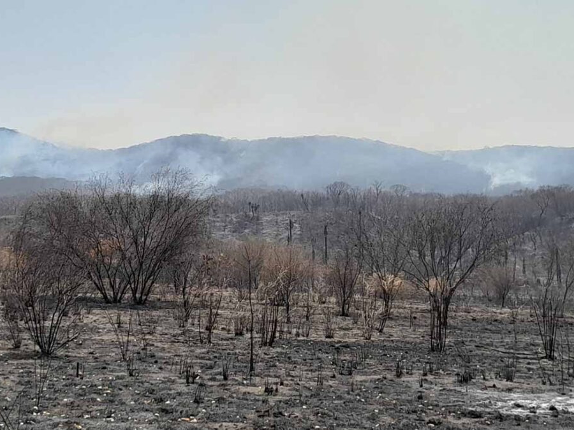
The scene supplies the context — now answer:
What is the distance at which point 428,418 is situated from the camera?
6501 mm

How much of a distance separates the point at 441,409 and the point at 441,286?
25.0 feet

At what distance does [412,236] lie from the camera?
1747 cm

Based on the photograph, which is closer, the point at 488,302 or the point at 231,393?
the point at 231,393

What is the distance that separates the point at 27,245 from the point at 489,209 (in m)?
16.5

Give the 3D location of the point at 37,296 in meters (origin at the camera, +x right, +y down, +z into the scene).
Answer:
(-4.61, 1.51, 9.85)

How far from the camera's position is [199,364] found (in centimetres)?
918

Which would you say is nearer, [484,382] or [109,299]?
[484,382]

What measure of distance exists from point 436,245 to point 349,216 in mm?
57589

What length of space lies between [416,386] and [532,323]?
1414 cm

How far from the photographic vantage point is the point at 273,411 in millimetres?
6393

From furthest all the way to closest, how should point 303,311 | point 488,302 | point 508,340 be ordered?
point 488,302 > point 303,311 > point 508,340

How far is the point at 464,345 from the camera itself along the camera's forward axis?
13.7 metres

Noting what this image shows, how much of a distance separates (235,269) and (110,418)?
22642 mm

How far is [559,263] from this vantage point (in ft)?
151

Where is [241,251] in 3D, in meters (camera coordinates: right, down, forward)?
(-2.55, 2.07, 30.10)

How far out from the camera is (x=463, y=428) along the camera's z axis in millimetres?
6140

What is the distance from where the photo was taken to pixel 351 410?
669 cm

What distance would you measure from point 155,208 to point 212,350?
11.5 meters

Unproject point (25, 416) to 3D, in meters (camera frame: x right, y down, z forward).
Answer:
(-2.78, 2.14, 5.65)

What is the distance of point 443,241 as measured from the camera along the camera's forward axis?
16352 mm

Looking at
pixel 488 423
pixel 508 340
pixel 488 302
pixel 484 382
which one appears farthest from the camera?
pixel 488 302

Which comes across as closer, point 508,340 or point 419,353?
point 419,353
